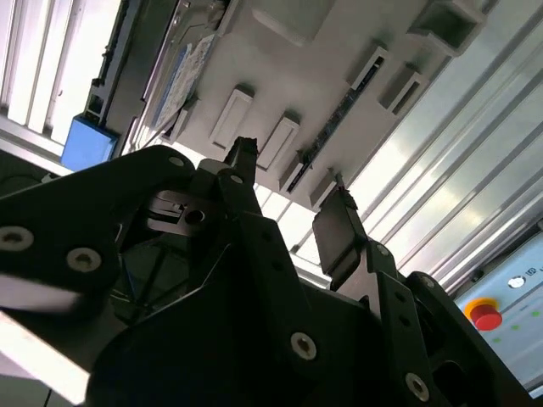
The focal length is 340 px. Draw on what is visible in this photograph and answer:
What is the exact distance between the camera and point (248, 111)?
0.296 meters

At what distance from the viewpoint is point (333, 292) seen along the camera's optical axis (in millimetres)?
93

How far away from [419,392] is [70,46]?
0.336 m

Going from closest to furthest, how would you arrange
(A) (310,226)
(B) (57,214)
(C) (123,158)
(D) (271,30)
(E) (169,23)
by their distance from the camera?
(B) (57,214) → (C) (123,158) → (E) (169,23) → (D) (271,30) → (A) (310,226)

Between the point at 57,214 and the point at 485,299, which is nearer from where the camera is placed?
the point at 57,214

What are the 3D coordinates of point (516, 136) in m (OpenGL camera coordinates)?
(0.231, 0.061, -0.311)

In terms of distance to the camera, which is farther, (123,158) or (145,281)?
(145,281)

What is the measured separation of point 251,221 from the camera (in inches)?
3.59

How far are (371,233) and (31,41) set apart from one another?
36.7 cm

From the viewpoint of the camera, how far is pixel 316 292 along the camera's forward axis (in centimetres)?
8.7

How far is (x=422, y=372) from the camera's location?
7.0 centimetres

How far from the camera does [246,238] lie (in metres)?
0.084

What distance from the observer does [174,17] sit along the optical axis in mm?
132

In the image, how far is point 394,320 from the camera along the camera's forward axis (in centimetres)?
8.2

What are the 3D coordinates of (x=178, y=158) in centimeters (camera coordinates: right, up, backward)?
(-2.8, 1.3, -10.5)

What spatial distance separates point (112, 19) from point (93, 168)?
0.245 m

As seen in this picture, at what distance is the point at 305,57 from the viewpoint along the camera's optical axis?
0.273 m

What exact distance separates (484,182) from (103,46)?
377 mm

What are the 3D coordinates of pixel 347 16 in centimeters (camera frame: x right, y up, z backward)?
(6.0, 14.3, -25.8)

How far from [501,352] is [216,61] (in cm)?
47.9

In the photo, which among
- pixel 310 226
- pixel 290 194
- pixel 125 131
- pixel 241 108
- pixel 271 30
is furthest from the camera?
pixel 310 226

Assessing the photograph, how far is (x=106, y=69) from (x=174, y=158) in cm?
7.0

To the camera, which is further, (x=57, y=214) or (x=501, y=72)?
(x=501, y=72)
